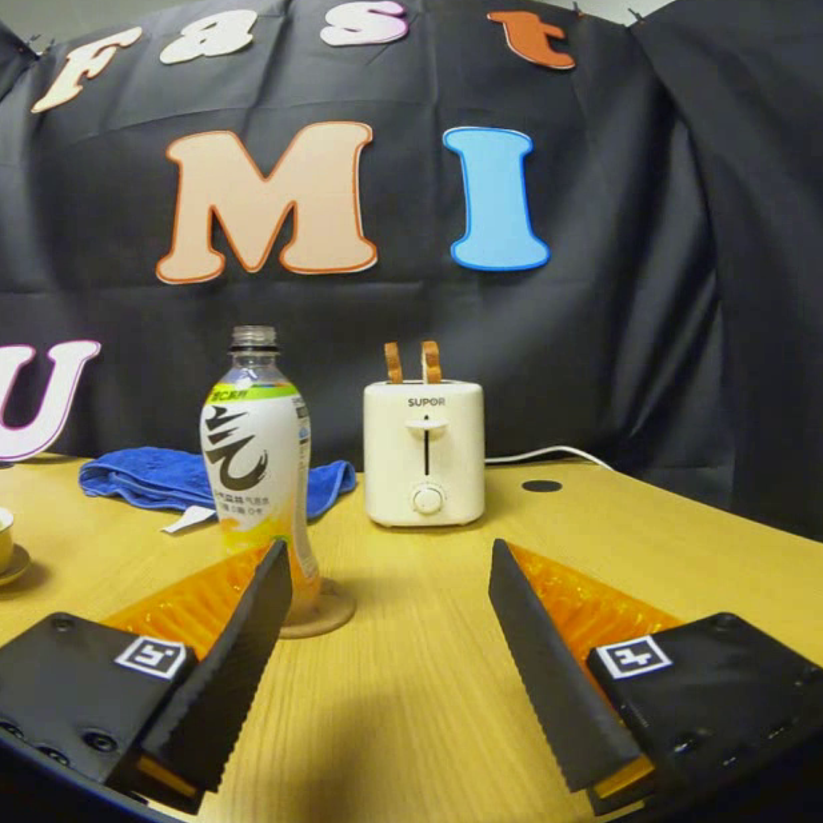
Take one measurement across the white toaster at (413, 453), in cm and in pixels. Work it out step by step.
Actual span ≈ 12.5 cm
Edges: (364, 453), (483, 453)
Apparent span = 483 − 364 = 119 px
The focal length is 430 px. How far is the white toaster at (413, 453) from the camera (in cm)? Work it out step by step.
Depth = focal length × actual span / apparent span = 430 × 12.5 / 119 = 45.2 cm
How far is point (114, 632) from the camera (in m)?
0.061
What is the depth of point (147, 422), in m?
0.690
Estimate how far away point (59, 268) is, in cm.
66.1
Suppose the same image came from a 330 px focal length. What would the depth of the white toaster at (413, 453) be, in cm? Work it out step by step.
Depth = focal length × actual span / apparent span = 330 × 12.5 / 119 = 34.7 cm
